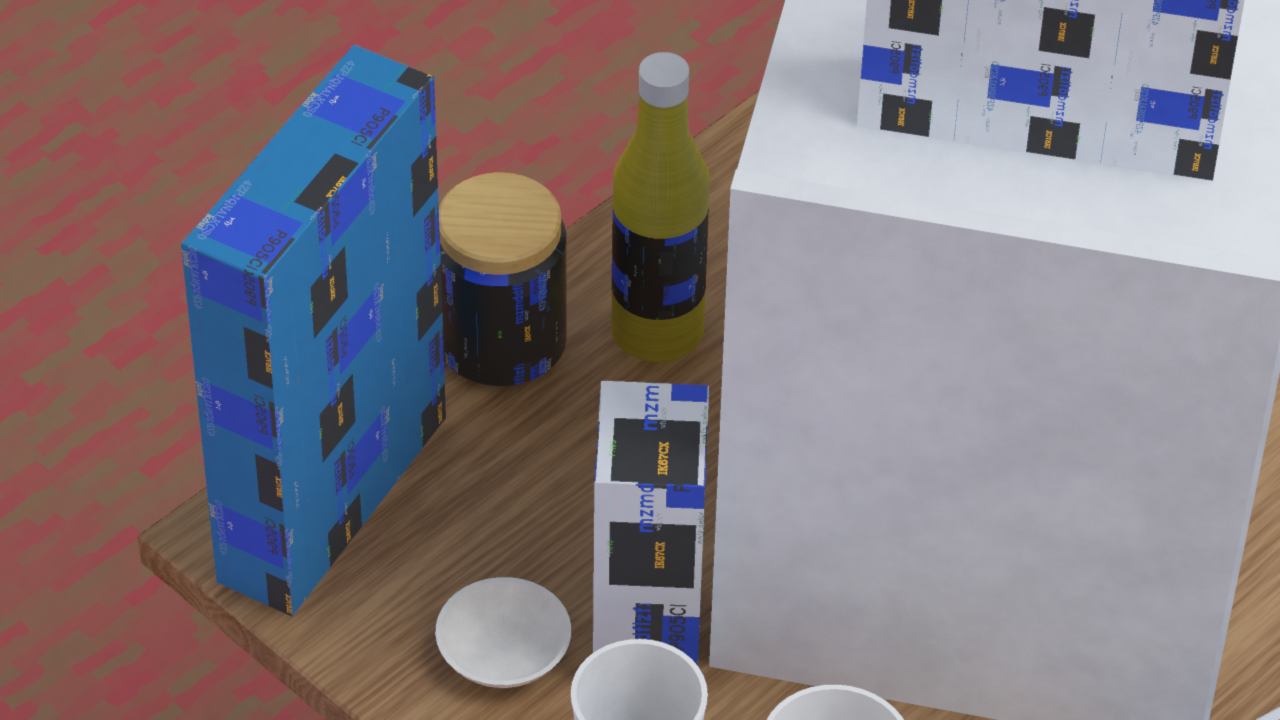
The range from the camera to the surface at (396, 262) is 2.34 meters.
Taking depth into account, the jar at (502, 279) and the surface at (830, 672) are 0.32 meters apart.
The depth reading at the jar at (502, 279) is 2.45 meters.
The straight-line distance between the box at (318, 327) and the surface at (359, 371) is 0.09 meters.
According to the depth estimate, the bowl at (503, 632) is 2.39 meters from the camera.
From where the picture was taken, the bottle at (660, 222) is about 2.45 meters away.
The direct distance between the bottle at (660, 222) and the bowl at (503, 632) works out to 0.27 meters.
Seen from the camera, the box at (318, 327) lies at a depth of 2.27 meters.
